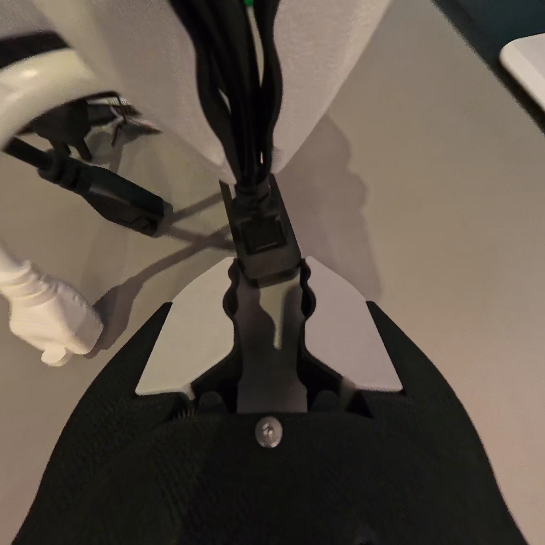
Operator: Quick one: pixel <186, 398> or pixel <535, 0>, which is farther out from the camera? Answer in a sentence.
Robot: Checking pixel <535, 0> against pixel <186, 398>, the farther from the camera turns out to be pixel <535, 0>.
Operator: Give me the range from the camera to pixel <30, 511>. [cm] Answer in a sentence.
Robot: The camera sees pixel <30, 511> at a depth of 4.3 cm.
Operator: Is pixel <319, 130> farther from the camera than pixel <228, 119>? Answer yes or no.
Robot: yes
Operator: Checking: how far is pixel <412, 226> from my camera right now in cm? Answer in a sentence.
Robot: The depth at pixel <412, 226> is 16.7 cm.
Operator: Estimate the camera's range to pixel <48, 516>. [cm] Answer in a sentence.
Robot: From the lens, pixel <48, 516> is about 4.2 cm away.
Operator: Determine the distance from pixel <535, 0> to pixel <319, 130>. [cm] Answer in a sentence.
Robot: The real-world distance between pixel <535, 0> and pixel <319, 130> is approximately 29.8 cm.
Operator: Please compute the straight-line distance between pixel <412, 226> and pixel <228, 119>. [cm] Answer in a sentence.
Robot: The estimated distance from pixel <228, 119> to pixel <412, 226> is 15.4 cm.
